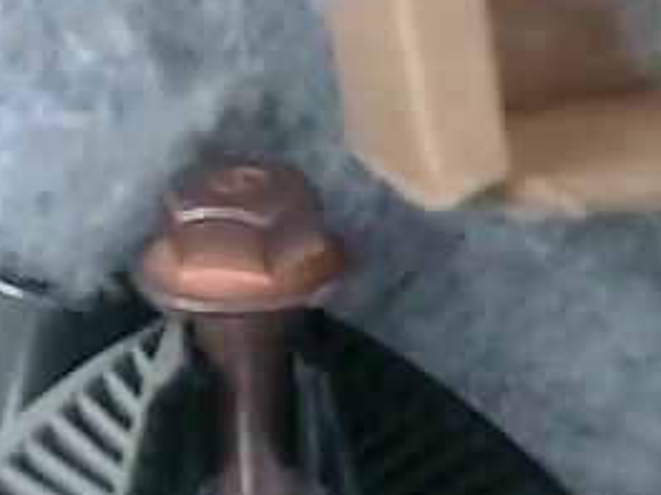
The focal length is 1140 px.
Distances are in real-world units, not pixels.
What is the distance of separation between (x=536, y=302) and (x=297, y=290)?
0.119 ft

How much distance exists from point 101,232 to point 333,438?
0.119ft

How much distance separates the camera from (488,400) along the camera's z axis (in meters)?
0.136

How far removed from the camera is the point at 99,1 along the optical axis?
119mm

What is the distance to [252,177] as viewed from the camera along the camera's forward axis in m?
0.113

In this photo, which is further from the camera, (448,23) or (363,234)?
(363,234)

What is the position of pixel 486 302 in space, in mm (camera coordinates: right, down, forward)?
(18, 6, 132)

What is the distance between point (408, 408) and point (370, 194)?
0.091ft

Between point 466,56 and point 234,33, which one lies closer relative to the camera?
point 466,56

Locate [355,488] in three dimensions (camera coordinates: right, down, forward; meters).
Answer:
(0.002, 0.021, 0.102)

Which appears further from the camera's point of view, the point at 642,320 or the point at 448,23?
the point at 642,320

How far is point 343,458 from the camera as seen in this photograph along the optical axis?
0.349 feet

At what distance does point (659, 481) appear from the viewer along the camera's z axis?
0.140 m

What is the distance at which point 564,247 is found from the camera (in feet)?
0.429

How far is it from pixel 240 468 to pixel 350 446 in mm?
17

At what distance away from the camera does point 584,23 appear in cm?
12.6

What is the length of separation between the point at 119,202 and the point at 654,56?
0.061 metres

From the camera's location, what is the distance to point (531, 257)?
0.429ft

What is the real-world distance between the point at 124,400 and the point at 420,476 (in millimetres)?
29

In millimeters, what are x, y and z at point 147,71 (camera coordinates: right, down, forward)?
(-20, -19, 121)

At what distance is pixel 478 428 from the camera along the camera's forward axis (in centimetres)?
10.7
